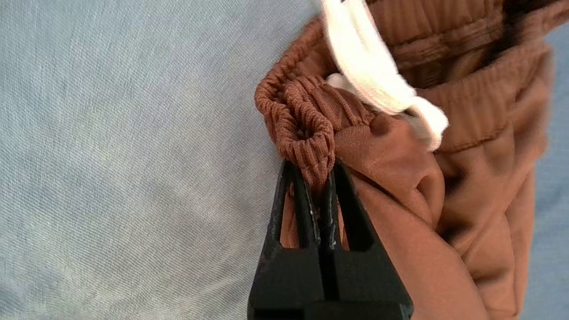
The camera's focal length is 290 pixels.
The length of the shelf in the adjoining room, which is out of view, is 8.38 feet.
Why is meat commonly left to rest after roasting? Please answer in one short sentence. Resting helps the meat retain its juices when it is carved.
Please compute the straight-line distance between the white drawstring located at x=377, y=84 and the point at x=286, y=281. Between the white drawstring located at x=377, y=84 and the point at x=286, y=281, the distance is 3.8 in.
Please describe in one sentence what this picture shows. The picture shows a black gripper pinching a brown fabric item with a gathered edge and a white cord, above a pale blue-grey fabric surface.
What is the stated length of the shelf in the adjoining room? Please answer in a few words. 8.38 feet
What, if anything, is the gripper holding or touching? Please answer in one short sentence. The gripper is holding the gathered edge of a brown fabric item.
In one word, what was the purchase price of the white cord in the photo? Unknown
